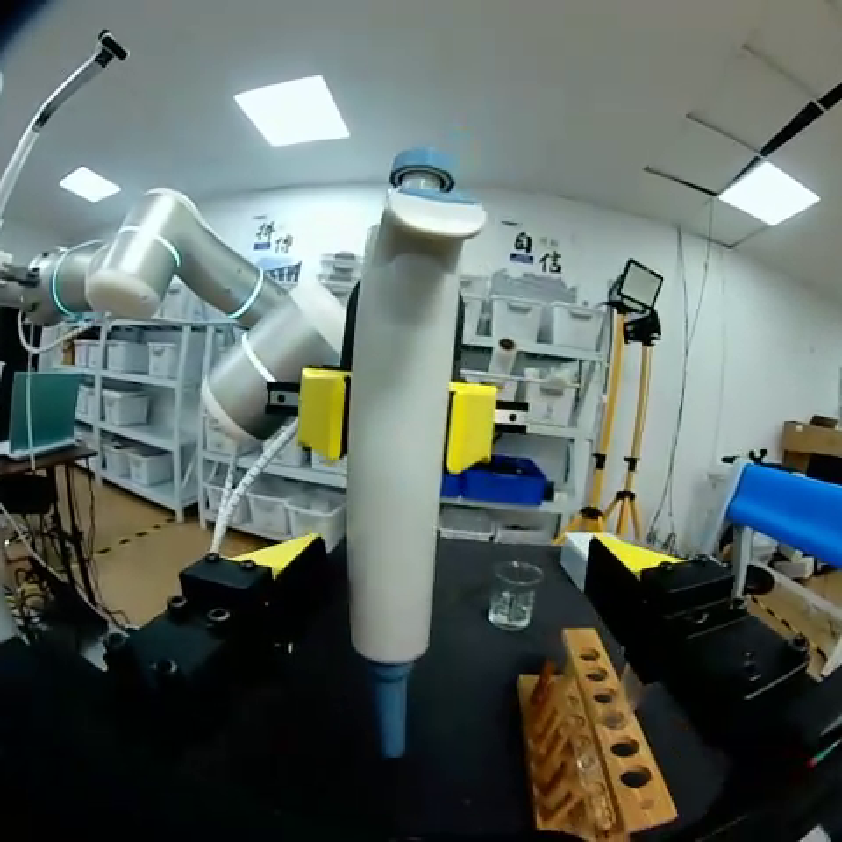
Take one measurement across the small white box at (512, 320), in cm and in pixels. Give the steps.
Actual size ≈ 24.4 cm
Edges: (494, 318), (539, 324)
Size in pixels = √((539 - 494)² + (324 - 318)²) = 45 px
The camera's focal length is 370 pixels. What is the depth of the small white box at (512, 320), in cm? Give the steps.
Distance from the camera = focal length · actual size / size in pixels = 370 · 24.4 / 45 = 200.6 cm
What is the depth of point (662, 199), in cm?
203.8
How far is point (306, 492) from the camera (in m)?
2.144
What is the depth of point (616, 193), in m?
2.151
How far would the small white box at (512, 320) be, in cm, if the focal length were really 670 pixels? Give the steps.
Distance from the camera = focal length · actual size / size in pixels = 670 · 24.4 / 45 = 363.3 cm
